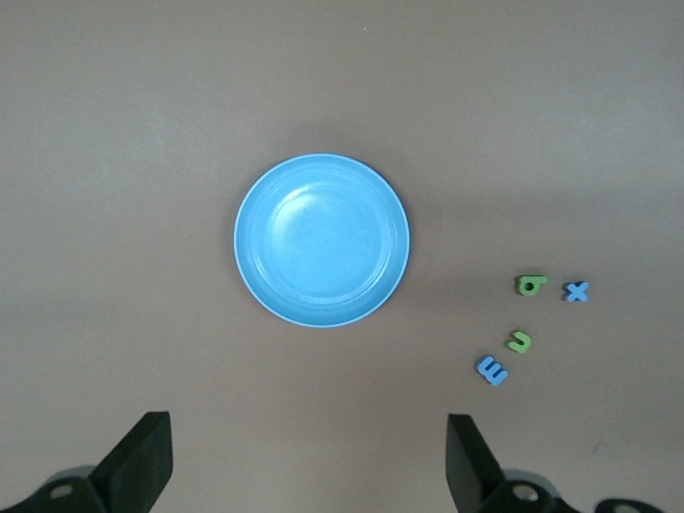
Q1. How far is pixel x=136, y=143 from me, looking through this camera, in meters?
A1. Around 0.534 meters.

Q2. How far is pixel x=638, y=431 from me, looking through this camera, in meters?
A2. Around 0.610 meters.

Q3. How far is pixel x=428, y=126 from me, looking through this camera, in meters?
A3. Around 0.539 meters.

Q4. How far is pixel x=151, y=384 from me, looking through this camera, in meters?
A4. Around 0.584 meters.

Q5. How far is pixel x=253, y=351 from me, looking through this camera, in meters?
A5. Around 0.579 meters.

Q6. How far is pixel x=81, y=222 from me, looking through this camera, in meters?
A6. Around 0.548 meters.

